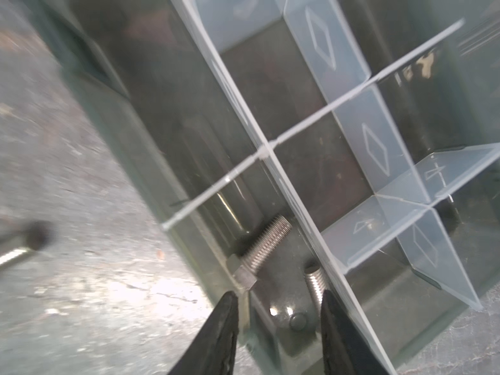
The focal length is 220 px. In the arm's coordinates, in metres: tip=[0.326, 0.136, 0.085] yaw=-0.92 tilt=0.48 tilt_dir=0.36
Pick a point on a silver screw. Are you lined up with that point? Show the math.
Silver screw: pixel (255, 257)
Where the gripper would land: (265, 264)
Gap right in the image ≈ -0.006 m
Gap up in the image ≈ 0.005 m
Image right, in the arm's axes = (cos(yaw), sin(yaw)) = (cos(-0.92), sin(-0.92)) = (0.606, -0.796)
Image up, in the arm's axes = (-sin(yaw), cos(yaw)) = (0.796, 0.606)
Move = gap right × image right + gap up × image up = -0.006 × (0.606, -0.796) + 0.005 × (0.796, 0.606) = (0.000, 0.008) m
New position = tip + move = (0.326, 0.136) + (0.000, 0.008) = (0.326, 0.144) m
Length of the move = √(0.000² + 0.008²) = 0.008 m
Lined up (within 0.02 m)? 0.008 < 0.02, so yes
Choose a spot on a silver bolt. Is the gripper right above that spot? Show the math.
Silver bolt: pixel (315, 277)
Where the gripper would land: (265, 264)
Gap right in the image ≈ 0.036 m
Gap up in the image ≈ -0.012 m
Image right, in the arm's axes = (cos(yaw), sin(yaw)) = (cos(-0.92), sin(-0.92)) = (0.606, -0.796)
Image up, in the arm's axes = (-sin(yaw), cos(yaw)) = (0.796, 0.606)
Move = gap right × image right + gap up × image up = 0.036 × (0.606, -0.796) + (-0.012) × (0.796, 0.606) = (0.012, -0.036) m
New position = tip + move = (0.326, 0.136) + (0.012, -0.036) = (0.338, 0.100) m
Length of the move = √(0.012² + (-0.036)²) = 0.038 m
Lined up (within 0.02 m)? 0.038 ≥ 0.02, so no
